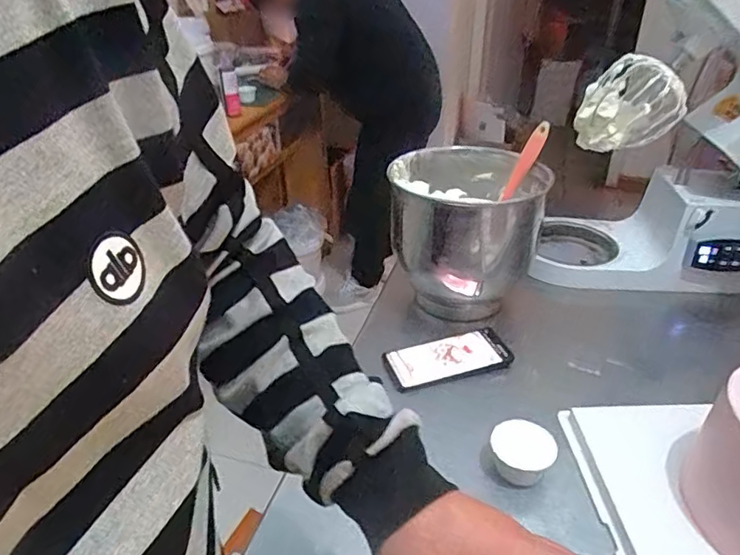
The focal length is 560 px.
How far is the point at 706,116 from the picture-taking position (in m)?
0.870

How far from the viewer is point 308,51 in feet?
5.871

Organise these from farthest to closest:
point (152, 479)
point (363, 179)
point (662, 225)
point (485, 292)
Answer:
point (363, 179)
point (662, 225)
point (485, 292)
point (152, 479)

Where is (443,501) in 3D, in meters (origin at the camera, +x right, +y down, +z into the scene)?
(0.041, 0.126, 0.316)

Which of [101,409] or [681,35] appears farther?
[681,35]

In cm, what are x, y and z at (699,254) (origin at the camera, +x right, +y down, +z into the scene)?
(51.7, -3.6, 87.9)

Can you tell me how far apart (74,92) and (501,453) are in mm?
520

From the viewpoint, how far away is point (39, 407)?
0.646 feet

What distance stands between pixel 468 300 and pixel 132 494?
2.043 ft

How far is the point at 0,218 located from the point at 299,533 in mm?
458

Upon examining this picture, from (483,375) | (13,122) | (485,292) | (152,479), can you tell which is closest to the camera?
(13,122)

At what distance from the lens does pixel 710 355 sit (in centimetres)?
90.7

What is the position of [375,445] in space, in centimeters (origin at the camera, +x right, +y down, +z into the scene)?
(0.3, 9.7, 32.4)

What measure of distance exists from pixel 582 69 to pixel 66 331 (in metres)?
2.643

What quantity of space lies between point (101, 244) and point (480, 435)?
0.555 m

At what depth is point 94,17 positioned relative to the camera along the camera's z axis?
213 millimetres

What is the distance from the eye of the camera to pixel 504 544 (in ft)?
0.997

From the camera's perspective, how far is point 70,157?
0.207 m

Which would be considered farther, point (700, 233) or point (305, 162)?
point (305, 162)

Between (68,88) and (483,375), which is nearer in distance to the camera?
(68,88)

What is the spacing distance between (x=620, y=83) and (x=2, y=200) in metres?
0.835

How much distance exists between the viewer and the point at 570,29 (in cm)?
234.2

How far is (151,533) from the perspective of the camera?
250 mm
